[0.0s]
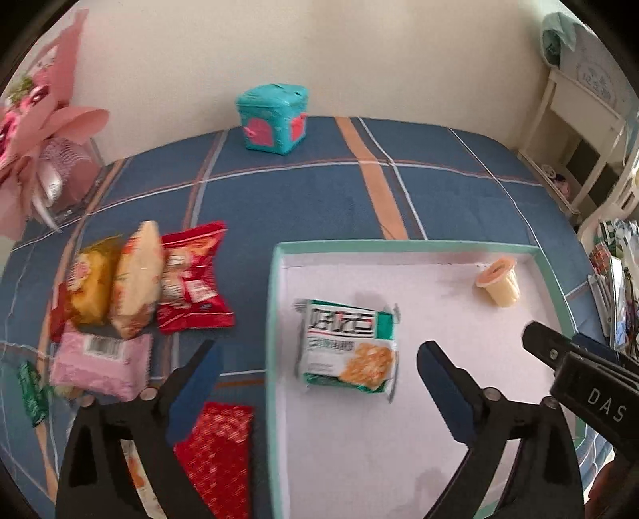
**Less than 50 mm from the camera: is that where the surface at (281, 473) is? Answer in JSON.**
{"result": false}

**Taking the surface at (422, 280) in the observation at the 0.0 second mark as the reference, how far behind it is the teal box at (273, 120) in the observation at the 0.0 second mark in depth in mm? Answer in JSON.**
{"result_mm": 52}

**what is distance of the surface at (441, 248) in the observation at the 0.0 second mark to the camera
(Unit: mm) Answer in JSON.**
{"result_mm": 196}

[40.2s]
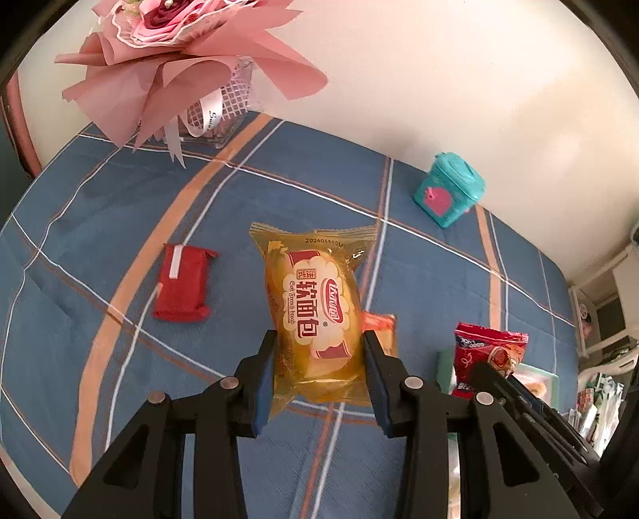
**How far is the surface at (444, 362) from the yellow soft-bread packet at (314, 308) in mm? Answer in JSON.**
{"result_mm": 194}

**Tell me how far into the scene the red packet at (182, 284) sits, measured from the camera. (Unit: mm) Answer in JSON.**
{"result_mm": 183}

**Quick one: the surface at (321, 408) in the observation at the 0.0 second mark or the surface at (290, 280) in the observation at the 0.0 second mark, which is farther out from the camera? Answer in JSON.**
{"result": "surface at (290, 280) in the observation at the 0.0 second mark"}

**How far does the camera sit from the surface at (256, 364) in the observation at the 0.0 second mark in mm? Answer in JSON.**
{"result_mm": 163}

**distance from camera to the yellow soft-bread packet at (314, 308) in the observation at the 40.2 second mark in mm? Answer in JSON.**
{"result_mm": 103}

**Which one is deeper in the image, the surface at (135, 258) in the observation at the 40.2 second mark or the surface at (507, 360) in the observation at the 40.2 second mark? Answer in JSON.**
{"result": "surface at (135, 258) in the observation at the 40.2 second mark"}

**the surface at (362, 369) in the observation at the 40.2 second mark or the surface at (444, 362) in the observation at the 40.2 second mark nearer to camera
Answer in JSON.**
{"result": "surface at (362, 369) in the observation at the 40.2 second mark"}

